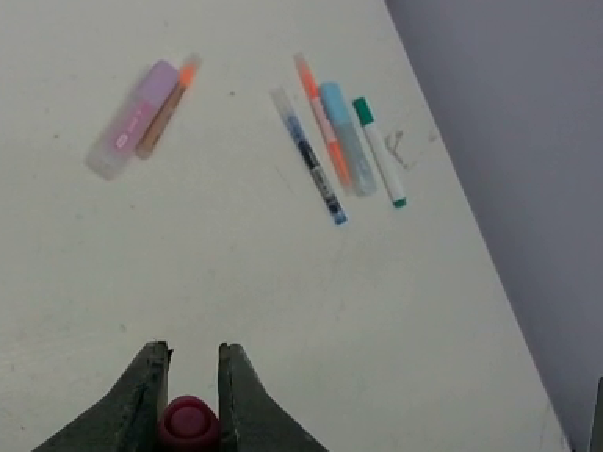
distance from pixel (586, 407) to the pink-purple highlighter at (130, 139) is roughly 58.4 centimeters
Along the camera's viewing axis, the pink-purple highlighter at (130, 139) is 45.4 centimeters out.
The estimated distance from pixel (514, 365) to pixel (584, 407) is 11.7 centimeters.
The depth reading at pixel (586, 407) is 71.2 centimeters.
